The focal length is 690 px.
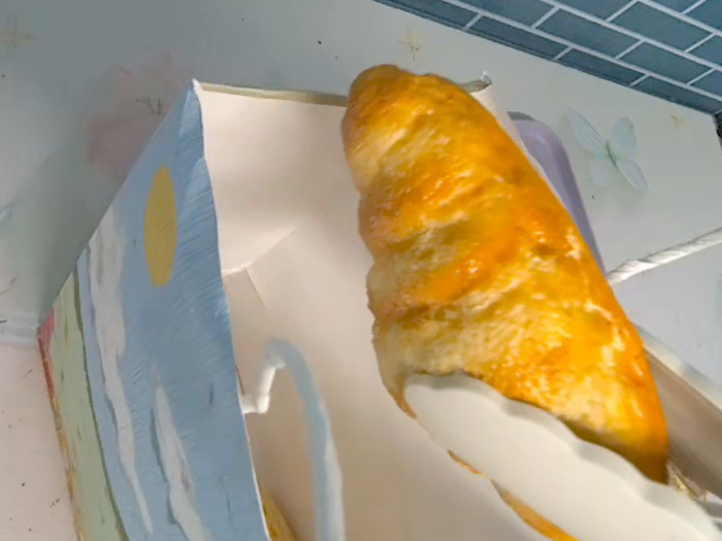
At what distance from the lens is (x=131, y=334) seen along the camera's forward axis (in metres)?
0.21

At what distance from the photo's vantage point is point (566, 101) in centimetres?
71.5

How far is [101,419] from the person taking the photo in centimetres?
25.5

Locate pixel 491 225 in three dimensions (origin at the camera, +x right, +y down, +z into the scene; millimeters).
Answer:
(29, -9, 156)

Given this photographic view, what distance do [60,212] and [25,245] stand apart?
28 mm

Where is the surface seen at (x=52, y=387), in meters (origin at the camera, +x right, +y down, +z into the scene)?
(-0.161, 0.056, 0.360)

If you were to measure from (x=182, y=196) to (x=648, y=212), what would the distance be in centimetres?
66.2

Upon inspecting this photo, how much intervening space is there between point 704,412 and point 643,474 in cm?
2.5

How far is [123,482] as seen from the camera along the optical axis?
239 mm

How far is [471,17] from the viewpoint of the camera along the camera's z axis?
26.43 inches

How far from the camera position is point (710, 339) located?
728 mm

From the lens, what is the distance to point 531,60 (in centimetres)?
69.8

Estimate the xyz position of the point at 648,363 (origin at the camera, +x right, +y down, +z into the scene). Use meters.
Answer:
(0.069, 0.021, 0.172)

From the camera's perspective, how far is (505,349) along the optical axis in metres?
0.15

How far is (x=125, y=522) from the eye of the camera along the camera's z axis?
244 mm
